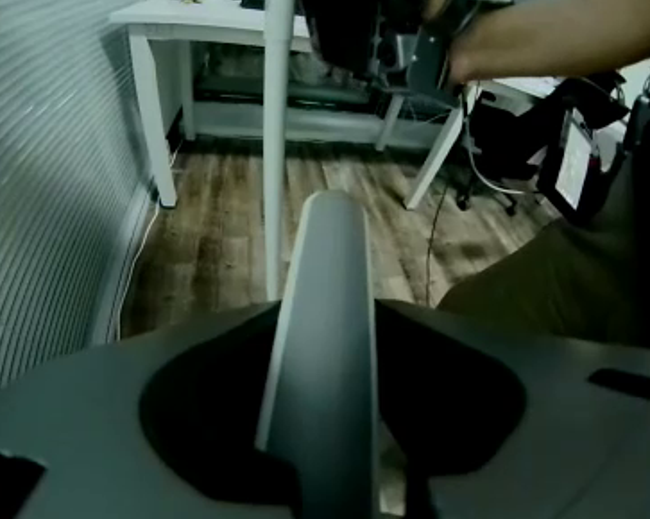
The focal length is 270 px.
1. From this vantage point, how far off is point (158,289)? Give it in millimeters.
828 mm.
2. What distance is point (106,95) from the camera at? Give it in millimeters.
545 mm.
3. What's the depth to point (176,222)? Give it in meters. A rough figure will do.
0.96 m.
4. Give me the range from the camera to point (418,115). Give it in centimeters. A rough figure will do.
169 cm.
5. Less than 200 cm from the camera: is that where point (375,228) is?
Yes.
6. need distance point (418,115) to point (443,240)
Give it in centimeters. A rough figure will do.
107 cm.
